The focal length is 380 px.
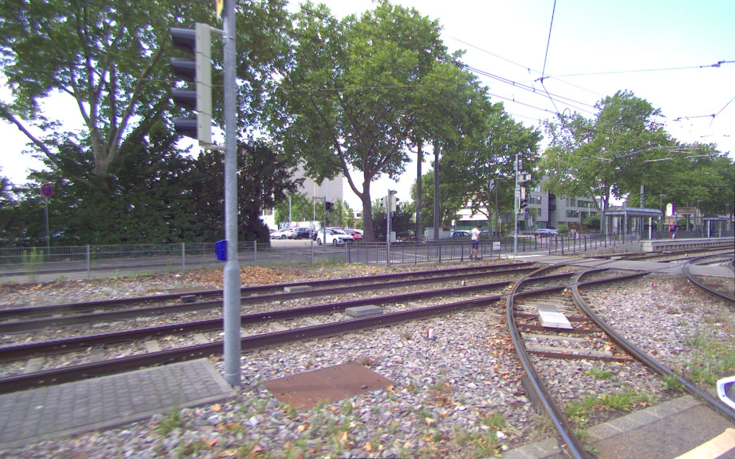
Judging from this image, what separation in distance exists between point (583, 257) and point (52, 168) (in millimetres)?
24363

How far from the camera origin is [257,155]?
2328 cm

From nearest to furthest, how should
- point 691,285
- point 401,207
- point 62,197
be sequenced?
point 691,285
point 62,197
point 401,207

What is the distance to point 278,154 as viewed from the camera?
28.3m

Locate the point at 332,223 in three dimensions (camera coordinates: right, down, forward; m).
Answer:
(-7.50, -1.70, 74.41)

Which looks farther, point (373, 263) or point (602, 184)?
point (602, 184)

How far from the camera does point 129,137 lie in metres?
19.4

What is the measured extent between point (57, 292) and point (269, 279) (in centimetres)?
525

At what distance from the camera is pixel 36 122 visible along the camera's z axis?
1762 cm

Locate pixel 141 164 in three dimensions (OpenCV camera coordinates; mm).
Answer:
(-11729, -3355, 19338)

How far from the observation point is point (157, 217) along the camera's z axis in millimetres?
20077

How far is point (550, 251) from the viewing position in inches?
785

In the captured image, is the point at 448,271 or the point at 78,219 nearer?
the point at 448,271

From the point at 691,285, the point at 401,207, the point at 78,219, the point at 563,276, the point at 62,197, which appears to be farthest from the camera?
the point at 401,207

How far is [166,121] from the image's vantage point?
11.8ft

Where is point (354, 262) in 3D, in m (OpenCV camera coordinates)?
(-0.64, 1.19, 15.15)

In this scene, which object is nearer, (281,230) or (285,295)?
(285,295)

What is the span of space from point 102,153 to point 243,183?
7165 millimetres

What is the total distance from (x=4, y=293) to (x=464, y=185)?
3747cm

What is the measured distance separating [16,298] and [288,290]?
6518 millimetres

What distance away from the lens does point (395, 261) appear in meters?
14.9

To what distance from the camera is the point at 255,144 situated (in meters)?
24.3

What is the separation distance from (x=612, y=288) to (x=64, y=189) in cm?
2274
